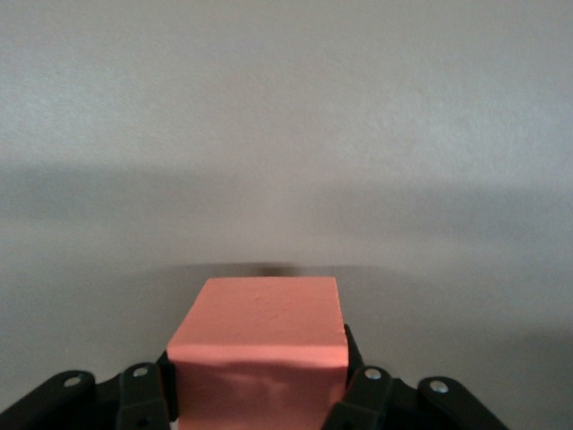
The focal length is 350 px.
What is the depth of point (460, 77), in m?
0.193
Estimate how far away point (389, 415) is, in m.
0.103
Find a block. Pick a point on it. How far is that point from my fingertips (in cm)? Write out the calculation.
Where the fingertips would meet: pixel (267, 350), depth ≈ 16.4 cm
Block: pixel (257, 351), depth ≈ 11.2 cm
Ahead = object depth − fingertip depth = 11.2 − 16.4 = -5.2 cm
Right of the fingertips ≈ 0.0 cm
Down from the fingertips ≈ -1.9 cm
Total distance = √(ahead² + right² + down²) = √((-5.2)² + 0.0² + (-1.9)²) = 5.5 cm
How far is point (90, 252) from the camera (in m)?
0.203
